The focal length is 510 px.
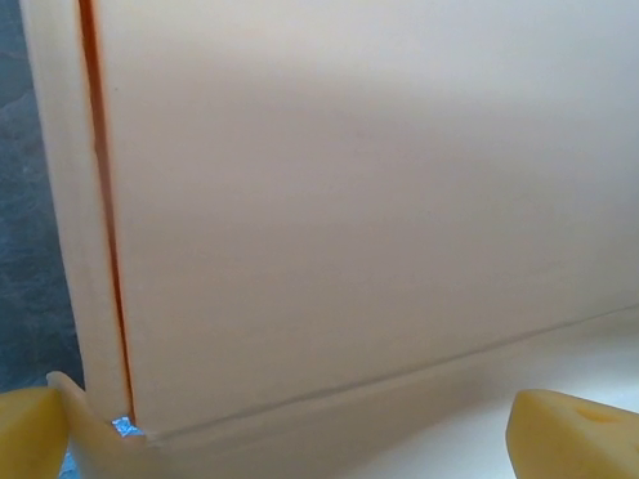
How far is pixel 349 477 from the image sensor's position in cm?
9.6

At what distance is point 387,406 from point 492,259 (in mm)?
36

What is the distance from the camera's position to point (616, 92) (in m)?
0.117

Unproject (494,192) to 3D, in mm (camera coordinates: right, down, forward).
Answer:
(34, -9, 103)

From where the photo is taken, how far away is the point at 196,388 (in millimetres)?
79

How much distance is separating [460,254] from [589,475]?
0.041 metres

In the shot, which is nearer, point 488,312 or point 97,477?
point 97,477

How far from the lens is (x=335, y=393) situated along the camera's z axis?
0.092 m

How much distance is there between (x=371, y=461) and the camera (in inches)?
3.84

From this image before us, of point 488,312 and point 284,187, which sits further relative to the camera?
point 488,312

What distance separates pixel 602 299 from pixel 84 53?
0.119 meters

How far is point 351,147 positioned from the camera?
8.6cm

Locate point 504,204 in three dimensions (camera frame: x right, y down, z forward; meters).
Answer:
(0.037, -0.007, 0.105)

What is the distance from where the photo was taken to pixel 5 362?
0.339 ft

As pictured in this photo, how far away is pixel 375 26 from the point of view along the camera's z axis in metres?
0.085

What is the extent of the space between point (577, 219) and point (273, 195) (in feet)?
0.240

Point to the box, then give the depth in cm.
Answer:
[389,174], 9.0 cm

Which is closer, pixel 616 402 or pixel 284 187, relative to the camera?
pixel 284 187
